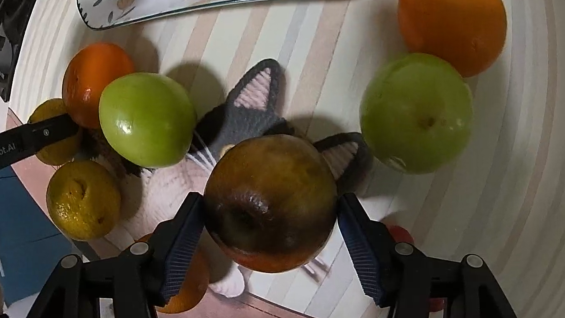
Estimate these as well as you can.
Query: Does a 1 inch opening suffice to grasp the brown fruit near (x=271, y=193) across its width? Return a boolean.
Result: false
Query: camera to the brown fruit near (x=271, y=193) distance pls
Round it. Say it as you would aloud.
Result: four inches
